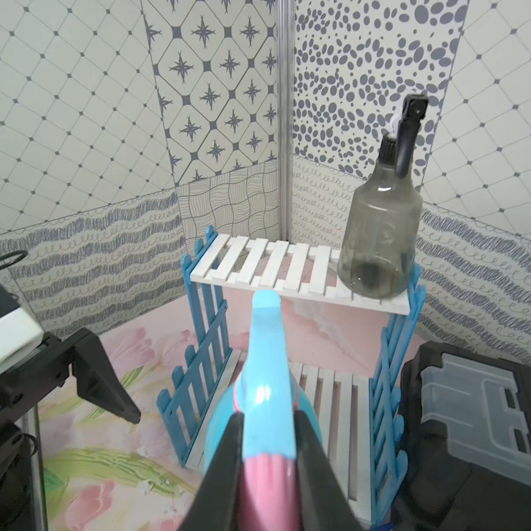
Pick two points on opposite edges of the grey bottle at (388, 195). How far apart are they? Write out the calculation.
Real size ≈ 19.2 cm
Endpoints: (369, 296), (407, 96)
Apparent size = sqrt((407 - 369)^2 + (296 - 96)^2) = 204 px
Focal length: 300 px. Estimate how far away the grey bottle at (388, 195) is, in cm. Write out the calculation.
Depth = focal length * real size / apparent size = 300 * 19.2 / 204 = 28.2 cm
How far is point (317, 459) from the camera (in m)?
0.07
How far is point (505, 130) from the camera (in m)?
0.44
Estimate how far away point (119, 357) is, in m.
0.64
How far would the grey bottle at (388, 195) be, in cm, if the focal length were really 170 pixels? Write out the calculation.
Depth = focal length * real size / apparent size = 170 * 19.2 / 204 = 16.0 cm
